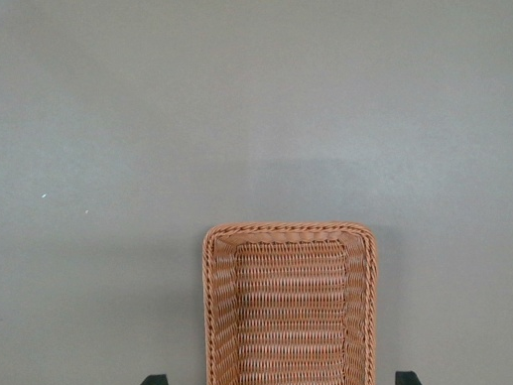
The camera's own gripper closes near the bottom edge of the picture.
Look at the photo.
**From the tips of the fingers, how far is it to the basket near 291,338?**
About 44.9 cm from the basket near 291,338.

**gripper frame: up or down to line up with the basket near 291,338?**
You'd move down.

